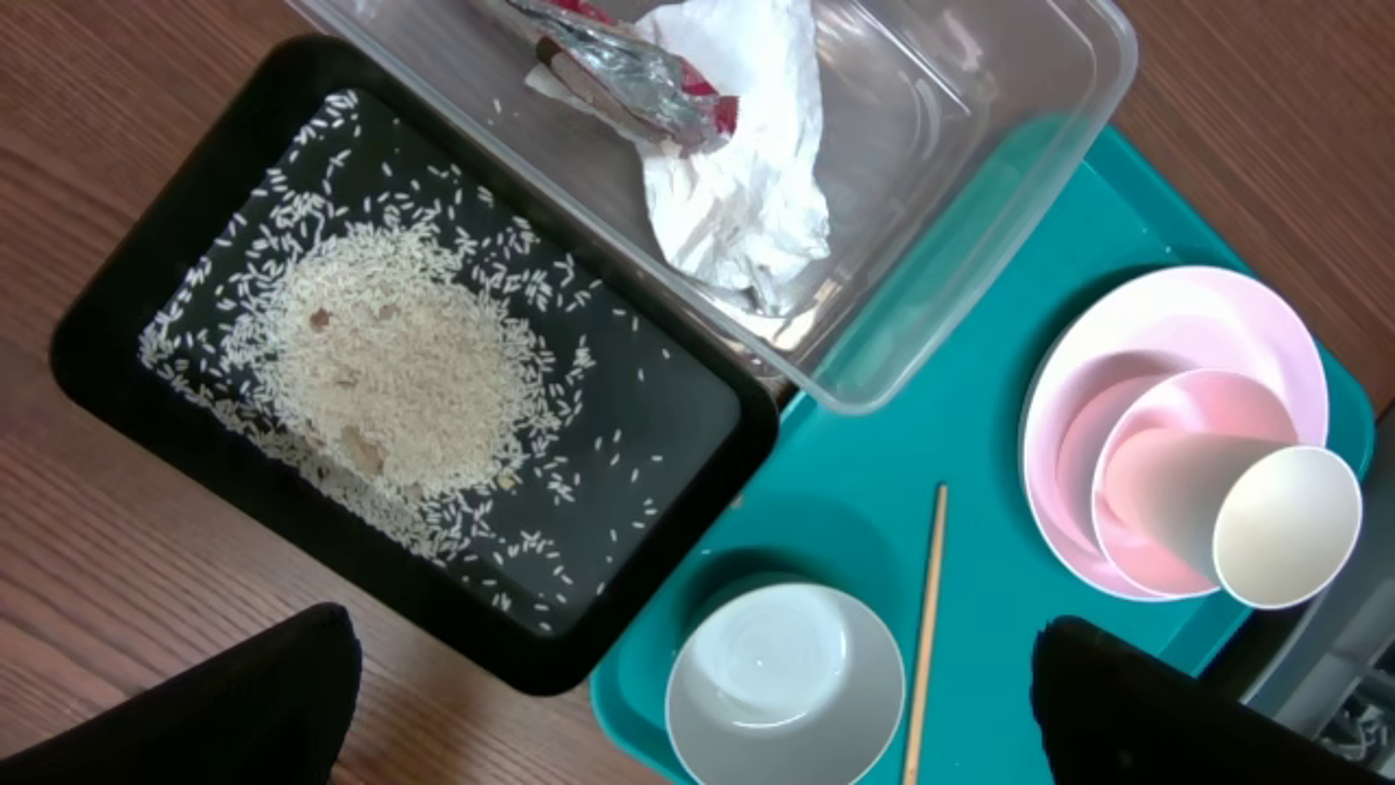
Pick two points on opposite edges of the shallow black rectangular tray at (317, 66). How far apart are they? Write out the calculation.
True span ≈ 29.1 cm
Edge pixels: (166, 186), (665, 576)
Span in the image = sqrt((665 - 166)^2 + (576 - 186)^2) = 633 px
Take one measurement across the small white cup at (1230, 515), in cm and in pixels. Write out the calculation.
True span ≈ 6.7 cm
Edge pixels: (1221, 585), (1240, 440)
Span in the image = sqrt((1240 - 1221)^2 + (585 - 440)^2) = 146 px
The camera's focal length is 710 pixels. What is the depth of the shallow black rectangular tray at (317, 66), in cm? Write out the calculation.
Distance = focal length * true span / span in the image = 710 * 29.1 / 633 = 32.6 cm
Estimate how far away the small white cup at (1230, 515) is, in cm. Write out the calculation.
Distance = focal length * true span / span in the image = 710 * 6.7 / 146 = 32.6 cm
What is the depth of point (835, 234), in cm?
35.8
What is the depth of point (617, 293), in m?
0.35
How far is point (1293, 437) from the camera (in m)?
0.36
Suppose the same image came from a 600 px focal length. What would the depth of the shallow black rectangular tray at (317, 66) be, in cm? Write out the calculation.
Distance = focal length * true span / span in the image = 600 * 29.1 / 633 = 27.6 cm
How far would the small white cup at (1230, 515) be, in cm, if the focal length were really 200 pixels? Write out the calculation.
Distance = focal length * true span / span in the image = 200 * 6.7 / 146 = 9.2 cm
